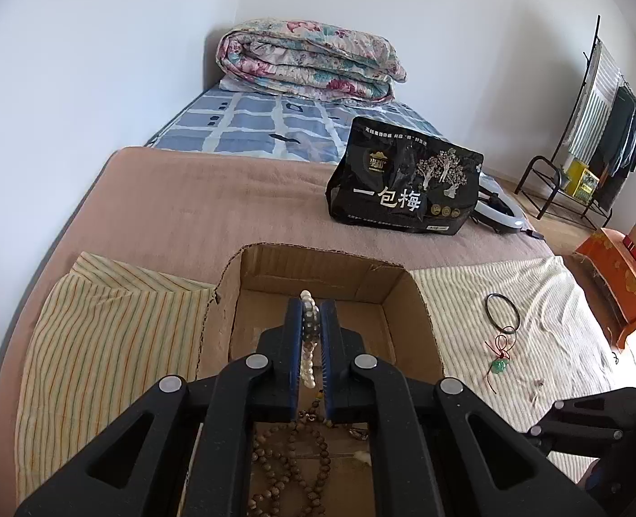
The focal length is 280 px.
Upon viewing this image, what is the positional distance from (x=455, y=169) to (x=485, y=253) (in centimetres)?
16.5

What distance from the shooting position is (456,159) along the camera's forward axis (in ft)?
1.21

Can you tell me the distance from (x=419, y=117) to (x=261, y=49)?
832mm

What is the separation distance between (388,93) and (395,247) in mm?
893

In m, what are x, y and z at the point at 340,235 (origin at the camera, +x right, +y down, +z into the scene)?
(0.031, -0.032, 0.381)

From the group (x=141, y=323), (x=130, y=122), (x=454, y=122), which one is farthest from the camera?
(x=454, y=122)

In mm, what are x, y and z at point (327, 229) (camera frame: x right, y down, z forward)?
(13, -40, 384)

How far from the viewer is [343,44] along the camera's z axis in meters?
0.79

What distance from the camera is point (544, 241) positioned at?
54.9 centimetres

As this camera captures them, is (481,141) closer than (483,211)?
No

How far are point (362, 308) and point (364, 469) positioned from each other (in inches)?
6.53

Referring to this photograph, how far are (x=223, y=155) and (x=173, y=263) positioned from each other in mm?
271

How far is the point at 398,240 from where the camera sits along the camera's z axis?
1.317ft

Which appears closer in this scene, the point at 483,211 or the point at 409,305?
the point at 409,305

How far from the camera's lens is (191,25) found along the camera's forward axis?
52.9 centimetres

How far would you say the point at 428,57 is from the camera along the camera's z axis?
1.22m

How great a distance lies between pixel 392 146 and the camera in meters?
0.35

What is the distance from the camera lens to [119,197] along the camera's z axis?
0.33 meters

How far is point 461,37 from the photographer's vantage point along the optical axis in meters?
1.10

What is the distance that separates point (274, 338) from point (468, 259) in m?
0.41

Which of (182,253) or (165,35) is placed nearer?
(182,253)

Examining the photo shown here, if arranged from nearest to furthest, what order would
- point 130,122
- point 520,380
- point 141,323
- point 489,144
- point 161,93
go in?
point 141,323 → point 520,380 → point 130,122 → point 161,93 → point 489,144

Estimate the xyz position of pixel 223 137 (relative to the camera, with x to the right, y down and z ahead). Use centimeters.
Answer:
(-21.3, -26.9, 55.8)
